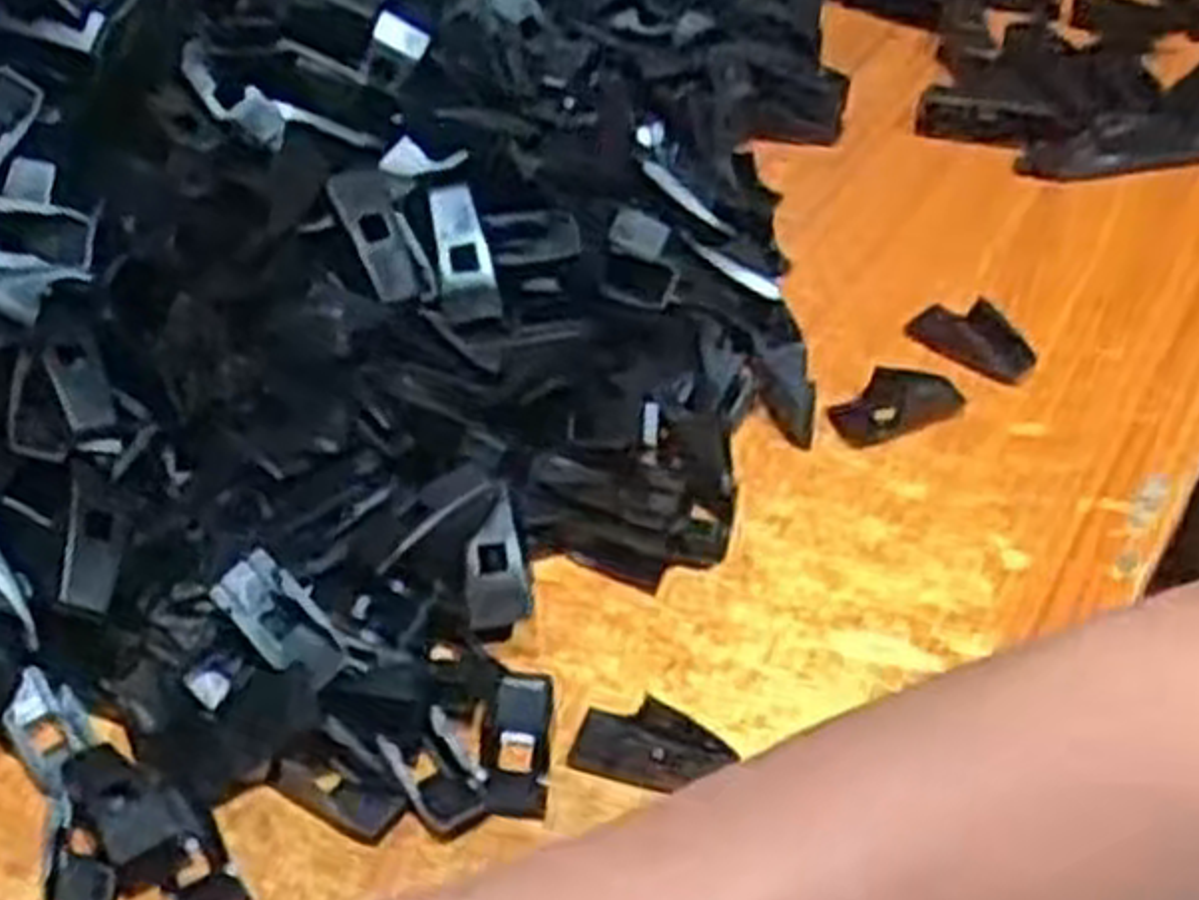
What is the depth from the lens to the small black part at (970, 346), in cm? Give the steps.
Opposite edges: (923, 309), (1036, 366)
Real span across the view ≈ 4.1 cm
Span in pixels = √((1036 − 923)² + (366 − 309)²) = 127 px
Focal length ≈ 1550 px
Depth = focal length × real span ÷ span in pixels = 1550 × 4.1 ÷ 127 = 50.0 cm
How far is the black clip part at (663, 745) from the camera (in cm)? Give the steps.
Opposite edges: (583, 718), (736, 760)
Real span across the view ≈ 4.1 cm
Span in pixels = √((736 − 583)² + (760 − 718)²) = 159 px
Depth = focal length × real span ÷ span in pixels = 1550 × 4.1 ÷ 159 = 40.0 cm
